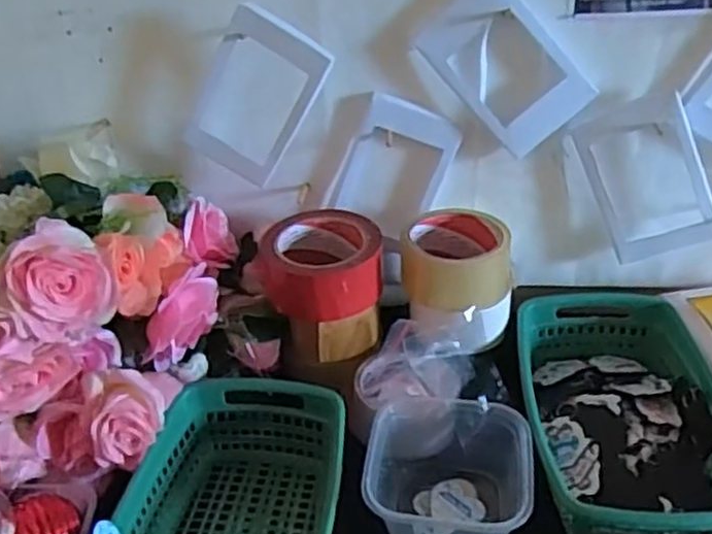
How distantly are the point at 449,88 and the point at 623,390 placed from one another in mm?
300

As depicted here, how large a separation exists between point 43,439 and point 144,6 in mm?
370

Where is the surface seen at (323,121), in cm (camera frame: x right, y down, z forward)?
(-3.0, -13.4, 68.4)

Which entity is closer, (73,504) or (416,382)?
(73,504)

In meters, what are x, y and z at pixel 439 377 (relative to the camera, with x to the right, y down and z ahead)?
(0.070, 0.093, 0.633)

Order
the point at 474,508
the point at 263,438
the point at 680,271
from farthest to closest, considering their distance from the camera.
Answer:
the point at 680,271 → the point at 263,438 → the point at 474,508

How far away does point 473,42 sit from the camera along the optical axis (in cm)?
62.6

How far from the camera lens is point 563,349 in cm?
71.1

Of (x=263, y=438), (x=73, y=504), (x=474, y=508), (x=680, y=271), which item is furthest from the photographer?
(x=680, y=271)

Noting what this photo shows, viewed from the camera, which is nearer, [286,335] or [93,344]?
[93,344]

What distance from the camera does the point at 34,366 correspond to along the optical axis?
539mm

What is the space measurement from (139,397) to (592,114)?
1.480ft

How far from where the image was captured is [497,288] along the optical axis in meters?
0.65

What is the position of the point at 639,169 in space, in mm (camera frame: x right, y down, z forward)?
(256, -88, 679)

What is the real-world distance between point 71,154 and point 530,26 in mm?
402

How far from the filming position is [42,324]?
1.709 feet

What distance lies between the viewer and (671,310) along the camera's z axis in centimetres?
67.1

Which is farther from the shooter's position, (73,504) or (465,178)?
(465,178)

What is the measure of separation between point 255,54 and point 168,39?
0.09 meters

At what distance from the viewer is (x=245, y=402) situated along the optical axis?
2.058ft

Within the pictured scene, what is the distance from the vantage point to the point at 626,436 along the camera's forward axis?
2.013ft

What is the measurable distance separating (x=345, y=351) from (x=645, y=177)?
1.024ft

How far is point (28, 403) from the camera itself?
0.54m
